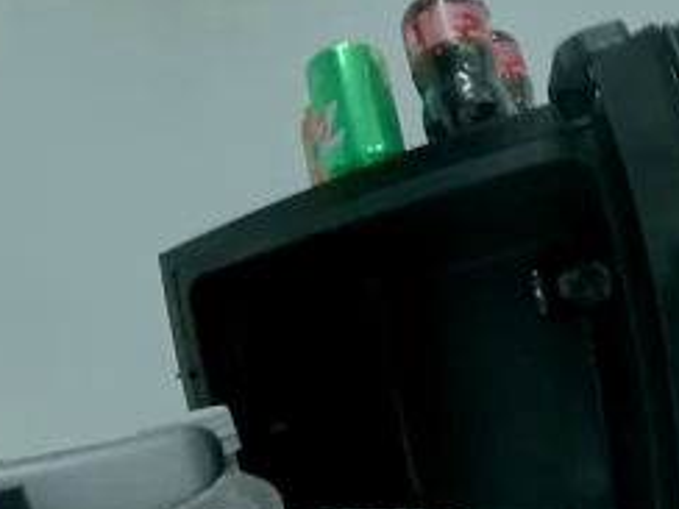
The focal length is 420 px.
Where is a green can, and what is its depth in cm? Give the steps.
Position in the image: (357, 126)
Endpoints: (310, 116), (392, 98)
Size in pixels = √((392 - 310)² + (116 - 98)²) = 84 px
Actual size ≈ 6.0 cm
Distance = focal length · actual size / size in pixels = 420 · 6.0 / 84 = 30.0 cm
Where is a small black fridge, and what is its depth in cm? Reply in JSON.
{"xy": [518, 324], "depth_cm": 49.6}
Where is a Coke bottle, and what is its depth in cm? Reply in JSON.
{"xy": [449, 48], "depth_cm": 24.1}
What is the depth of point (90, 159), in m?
0.819
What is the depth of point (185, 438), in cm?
13.5
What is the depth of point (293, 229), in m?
0.277
